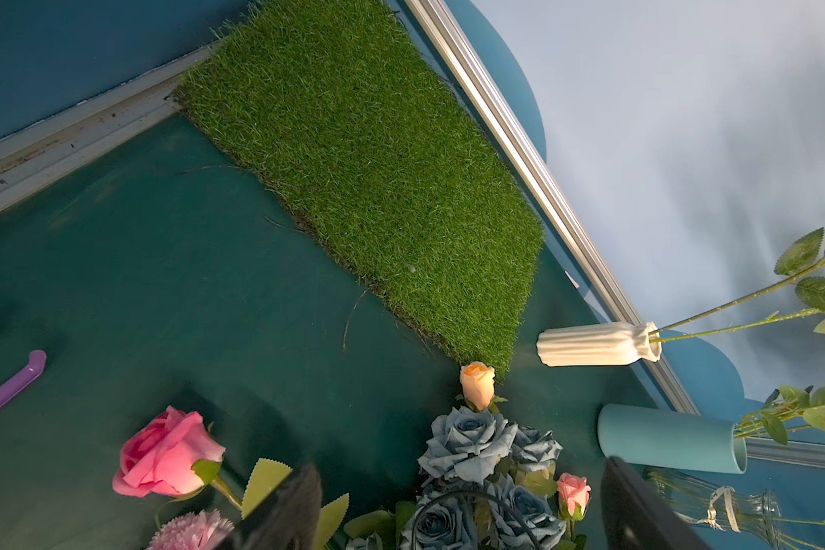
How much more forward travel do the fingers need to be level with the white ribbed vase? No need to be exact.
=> 32 cm
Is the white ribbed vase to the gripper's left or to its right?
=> right
